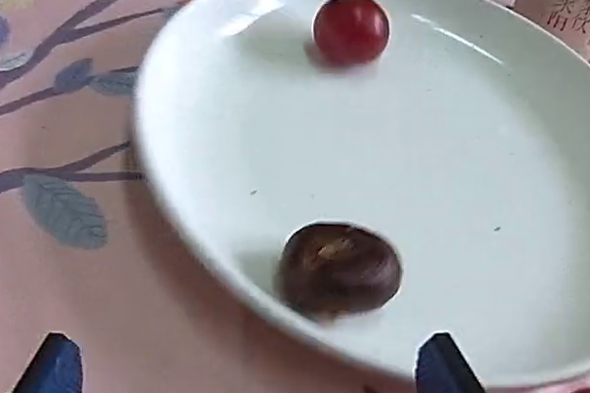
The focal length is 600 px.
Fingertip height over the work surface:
0.068 m.
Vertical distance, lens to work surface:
0.190 m.
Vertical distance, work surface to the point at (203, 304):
0.000 m.
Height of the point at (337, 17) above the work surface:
0.030 m.
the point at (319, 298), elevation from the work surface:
0.022 m.
